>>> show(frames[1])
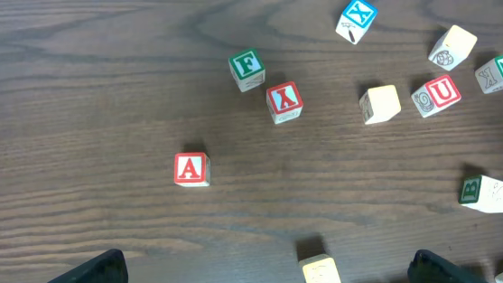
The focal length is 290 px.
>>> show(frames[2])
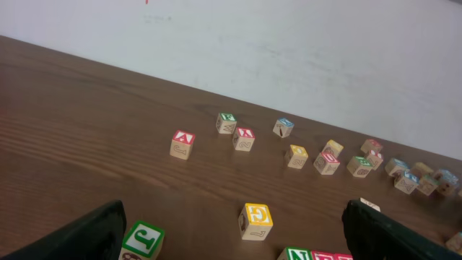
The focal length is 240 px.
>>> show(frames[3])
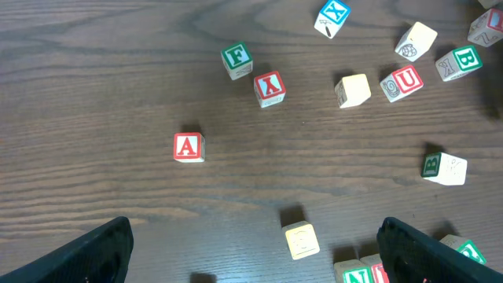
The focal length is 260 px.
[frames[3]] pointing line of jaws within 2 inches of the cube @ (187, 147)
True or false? false
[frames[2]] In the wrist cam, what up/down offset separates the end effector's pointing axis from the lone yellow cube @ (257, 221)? 5.6 inches down
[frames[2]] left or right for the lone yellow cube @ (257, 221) right
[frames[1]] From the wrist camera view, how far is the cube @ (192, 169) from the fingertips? 8.1 inches
